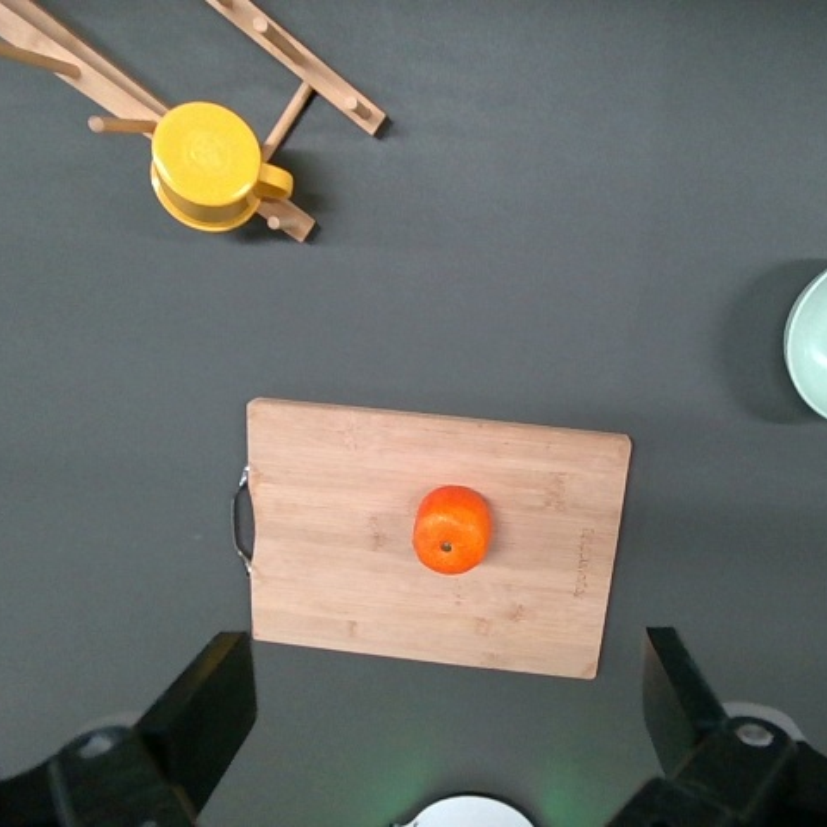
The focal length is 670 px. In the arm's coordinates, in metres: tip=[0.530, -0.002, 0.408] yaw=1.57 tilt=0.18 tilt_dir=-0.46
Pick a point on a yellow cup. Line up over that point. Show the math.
Yellow cup: pixel (209, 173)
Spot straight below the gripper: (519, 373)
Error right in the image ~ -0.198 m
Error up in the image ~ 0.154 m
Image right, in the arm's axes = (cos(yaw), sin(yaw)) = (cos(1.57), sin(1.57)) = (0.001, 1.000)
Image up, in the arm's axes = (-sin(yaw), cos(yaw)) = (-1.000, 0.001)
Move = error right * image right + error up * image up = -0.198 * (0.001, 1.000) + 0.154 * (-1.000, 0.001) = (-0.154, -0.198) m
Goal = tip + move = (0.530, -0.002) + (-0.154, -0.198) = (0.376, -0.200) m
Length of the move = sqrt((-0.154)**2 + (-0.198)**2) = 0.251 m
Lined up to begin with (within 0.02 m)? 0.251 >= 0.02, so no
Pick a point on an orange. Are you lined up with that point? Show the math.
Orange: pixel (450, 534)
Spot straight below the gripper: (519, 373)
Error right in the image ~ -0.053 m
Error up in the image ~ -0.118 m
Image right, in the arm's axes = (cos(yaw), sin(yaw)) = (cos(1.57), sin(1.57)) = (0.001, 1.000)
Image up, in the arm's axes = (-sin(yaw), cos(yaw)) = (-1.000, 0.001)
Move = error right * image right + error up * image up = -0.053 * (0.001, 1.000) + (-0.118) * (-1.000, 0.001) = (0.118, -0.053) m
Goal = tip + move = (0.530, -0.002) + (0.118, -0.053) = (0.648, -0.055) m
Length of the move = sqrt(0.118**2 + (-0.053)**2) = 0.129 m
Lined up (within 0.02 m)? 0.129 >= 0.02, so no
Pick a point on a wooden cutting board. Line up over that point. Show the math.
Wooden cutting board: pixel (340, 474)
Spot straight below the gripper: (519, 373)
Error right in the image ~ -0.157 m
Error up in the image ~ -0.087 m
Image right, in the arm's axes = (cos(yaw), sin(yaw)) = (cos(1.57), sin(1.57)) = (0.001, 1.000)
Image up, in the arm's axes = (-sin(yaw), cos(yaw)) = (-1.000, 0.001)
Move = error right * image right + error up * image up = -0.157 * (0.001, 1.000) + (-0.087) * (-1.000, 0.001) = (0.087, -0.157) m
Goal = tip + move = (0.530, -0.002) + (0.087, -0.157) = (0.617, -0.159) m
Length of the move = sqrt(0.087**2 + (-0.157)**2) = 0.179 m
Lined up to begin with (within 0.02 m)? 0.179 >= 0.02, so no
